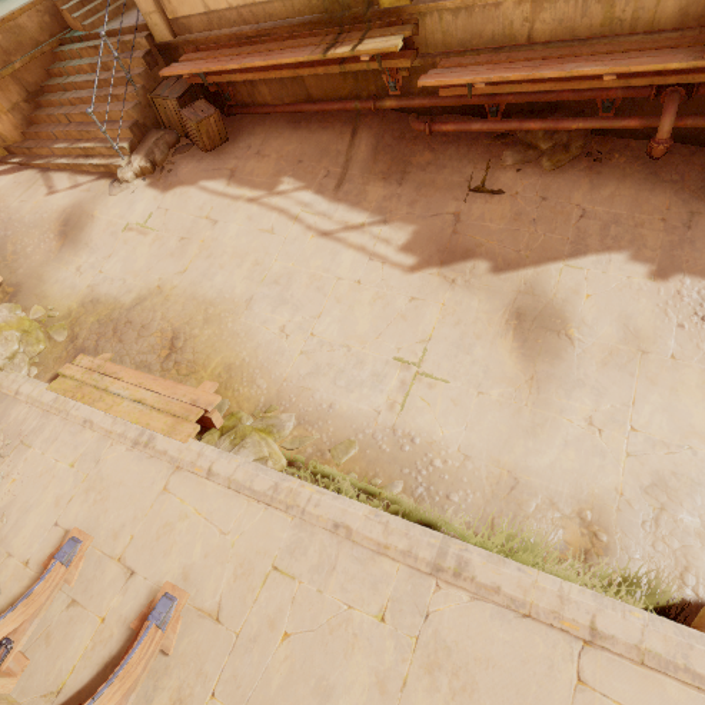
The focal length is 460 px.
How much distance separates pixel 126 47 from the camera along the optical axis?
29.6 feet

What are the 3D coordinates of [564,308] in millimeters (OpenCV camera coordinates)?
(2848, -596, 6214)

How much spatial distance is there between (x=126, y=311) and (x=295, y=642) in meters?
5.62

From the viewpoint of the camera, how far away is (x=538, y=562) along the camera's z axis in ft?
14.9

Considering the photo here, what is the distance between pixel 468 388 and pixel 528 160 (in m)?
3.86

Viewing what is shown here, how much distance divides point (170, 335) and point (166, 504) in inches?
111

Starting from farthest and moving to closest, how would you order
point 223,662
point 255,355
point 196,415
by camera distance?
point 255,355 → point 196,415 → point 223,662

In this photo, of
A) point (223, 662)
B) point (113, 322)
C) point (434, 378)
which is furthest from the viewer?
point (113, 322)

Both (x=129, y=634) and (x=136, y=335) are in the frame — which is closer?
(x=129, y=634)

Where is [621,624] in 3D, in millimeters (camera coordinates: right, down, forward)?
(1927, 1952, 3304)

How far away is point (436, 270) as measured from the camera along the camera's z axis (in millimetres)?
6881

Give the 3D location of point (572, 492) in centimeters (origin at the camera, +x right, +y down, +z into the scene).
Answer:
(240, 153, 502)

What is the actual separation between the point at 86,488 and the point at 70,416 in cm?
119

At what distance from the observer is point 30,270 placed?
8118 millimetres

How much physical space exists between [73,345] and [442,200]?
6.29m

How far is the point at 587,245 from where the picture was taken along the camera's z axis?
658 centimetres

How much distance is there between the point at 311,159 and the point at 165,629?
7358 mm

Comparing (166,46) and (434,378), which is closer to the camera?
(434,378)

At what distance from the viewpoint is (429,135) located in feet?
25.1

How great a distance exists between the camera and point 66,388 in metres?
6.31

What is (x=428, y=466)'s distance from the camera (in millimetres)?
5323

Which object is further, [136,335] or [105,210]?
[105,210]

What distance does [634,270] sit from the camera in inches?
246
